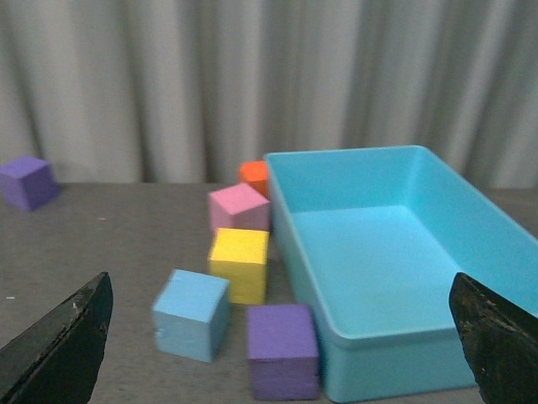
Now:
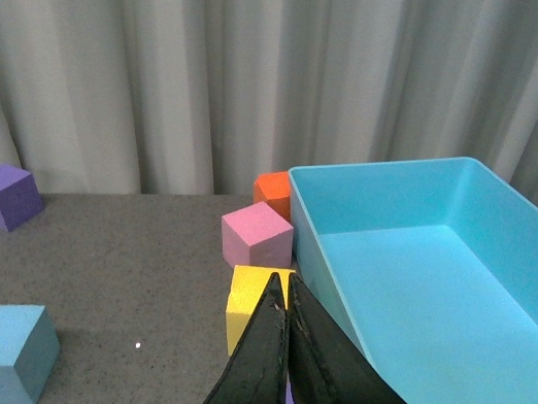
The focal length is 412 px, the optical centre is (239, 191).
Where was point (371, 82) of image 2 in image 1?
[337, 84]
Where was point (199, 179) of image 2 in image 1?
[193, 169]
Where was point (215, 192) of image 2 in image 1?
[207, 180]
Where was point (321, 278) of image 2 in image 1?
[285, 236]
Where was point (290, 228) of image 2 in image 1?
[266, 202]
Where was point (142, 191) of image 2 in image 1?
[144, 180]
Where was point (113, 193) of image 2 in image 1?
[119, 181]
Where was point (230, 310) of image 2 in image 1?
[213, 258]
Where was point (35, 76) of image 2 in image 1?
[54, 81]
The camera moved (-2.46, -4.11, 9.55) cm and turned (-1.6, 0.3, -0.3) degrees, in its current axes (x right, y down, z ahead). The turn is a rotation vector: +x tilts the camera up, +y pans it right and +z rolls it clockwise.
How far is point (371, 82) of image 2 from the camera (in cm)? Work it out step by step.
In image 1: (337, 84)
Lens distortion: small
With the camera's turn undone = (337, 84) rotated by (1.6, -0.3, 0.3) degrees = (336, 72)
Parallax in x = 336 - 371 = -35 px
Pixels from centre = 336 - 239 = 97 px
Depth = (focal length · move right - pixels from centre · move ahead) / parallax = (412 · (-2.46) - 97 · 9.55) / (-35) = (-1013.52 - 926.35) / (-35) = -1939.87 / (-35) = 55.4 cm
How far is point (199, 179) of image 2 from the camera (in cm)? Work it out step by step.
In image 1: (193, 169)
Lens distortion: small
With the camera's turn undone = (193, 169) rotated by (1.6, -0.3, 0.3) degrees = (191, 157)
Parallax in y = 157 - 179 = -22 px
Pixels from centre = 157 - 191 = -34 px
Depth = (focal length · move down - pixels from centre · move ahead) / parallax = (412 · (-4.11) - (-34) · 9.55) / (-22) = (-1693.32 - (-324.7)) / (-22) = -1368.62 / (-22) = 62.2 cm
